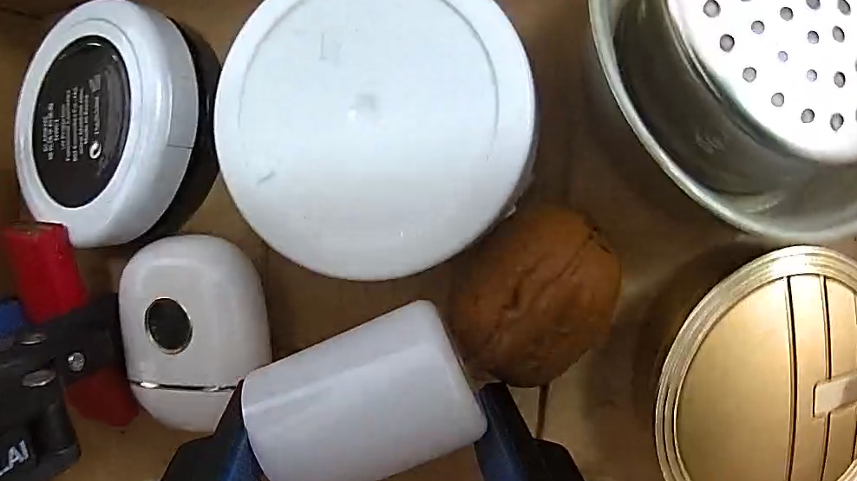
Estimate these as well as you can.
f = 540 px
Q: Give me the width of the white cylinder at (363, 415), please. Answer in inches.
A: Best guess: 1.1 inches.
Q: Pick the farther one: the red case at (55, 276) or the white cylinder at (363, 415).
A: The red case is the more distant one.
Q: What is the Euclidean distance between the walnut at (536, 294) and the white round lid at (376, 112) in inches?
A: I'd say 1.6 inches.
